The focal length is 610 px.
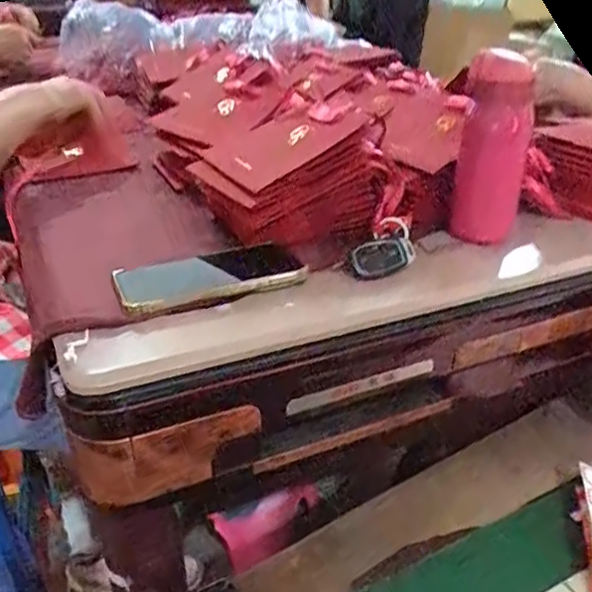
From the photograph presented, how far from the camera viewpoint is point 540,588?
1.855ft

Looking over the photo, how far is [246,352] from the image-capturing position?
470 millimetres

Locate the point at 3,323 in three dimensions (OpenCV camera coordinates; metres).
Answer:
(-0.344, 0.032, 0.713)

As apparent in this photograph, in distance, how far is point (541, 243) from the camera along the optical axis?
2.030 feet

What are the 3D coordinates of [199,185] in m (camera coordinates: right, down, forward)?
(-0.102, -0.116, 0.637)

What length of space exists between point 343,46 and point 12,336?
792 mm

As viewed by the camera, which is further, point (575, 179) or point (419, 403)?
point (575, 179)

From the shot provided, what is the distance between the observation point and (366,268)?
55.0cm

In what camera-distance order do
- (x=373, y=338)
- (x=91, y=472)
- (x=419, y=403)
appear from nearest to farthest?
1. (x=91, y=472)
2. (x=373, y=338)
3. (x=419, y=403)

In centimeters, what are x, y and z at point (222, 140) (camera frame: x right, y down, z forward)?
(-10.0, -21.3, 83.1)

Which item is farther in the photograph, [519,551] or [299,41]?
[299,41]

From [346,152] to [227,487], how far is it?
0.692 metres

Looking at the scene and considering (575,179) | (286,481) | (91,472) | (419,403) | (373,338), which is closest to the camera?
(91,472)

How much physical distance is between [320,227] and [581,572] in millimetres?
414

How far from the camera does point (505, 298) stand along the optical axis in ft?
1.831

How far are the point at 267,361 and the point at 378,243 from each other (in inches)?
6.16

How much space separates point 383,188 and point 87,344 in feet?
1.041

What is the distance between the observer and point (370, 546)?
60.9 cm

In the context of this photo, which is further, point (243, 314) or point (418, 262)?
point (418, 262)

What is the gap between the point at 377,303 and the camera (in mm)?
527

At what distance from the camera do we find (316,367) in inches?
19.34

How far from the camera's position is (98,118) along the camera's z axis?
2.287 ft

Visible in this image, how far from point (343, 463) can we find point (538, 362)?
1.854ft
